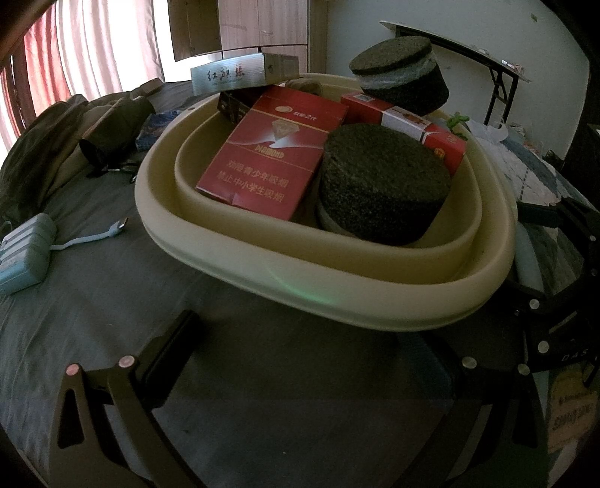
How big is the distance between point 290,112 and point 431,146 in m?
0.08

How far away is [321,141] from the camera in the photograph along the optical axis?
0.11 m

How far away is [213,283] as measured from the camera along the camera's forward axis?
4.59 inches

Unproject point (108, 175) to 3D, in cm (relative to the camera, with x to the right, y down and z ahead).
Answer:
(-20.7, -7.9, 18.2)

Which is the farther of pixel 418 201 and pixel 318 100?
pixel 318 100

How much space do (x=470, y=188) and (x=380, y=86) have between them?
0.09 m

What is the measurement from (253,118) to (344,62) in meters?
2.06

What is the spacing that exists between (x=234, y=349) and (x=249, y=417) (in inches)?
1.31

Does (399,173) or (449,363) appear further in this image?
(399,173)

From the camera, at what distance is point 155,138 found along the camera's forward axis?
0.612 ft

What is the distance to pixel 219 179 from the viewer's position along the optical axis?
0.10 meters

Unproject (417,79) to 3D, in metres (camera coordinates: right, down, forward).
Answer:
(0.075, -0.105, 0.100)

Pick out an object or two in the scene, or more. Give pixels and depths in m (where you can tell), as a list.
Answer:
- grey sheet (112, 285): 0.112 m
- cream basin (233, 240)
- glossy red carton (273, 149): 0.107 m
- pale blue power bank (22, 255)

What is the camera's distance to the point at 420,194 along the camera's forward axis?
8.0 centimetres

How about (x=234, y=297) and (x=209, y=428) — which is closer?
(x=209, y=428)

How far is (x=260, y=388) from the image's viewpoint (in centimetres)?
8.7

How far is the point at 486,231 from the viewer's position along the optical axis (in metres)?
0.09

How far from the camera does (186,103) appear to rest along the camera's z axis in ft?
0.86
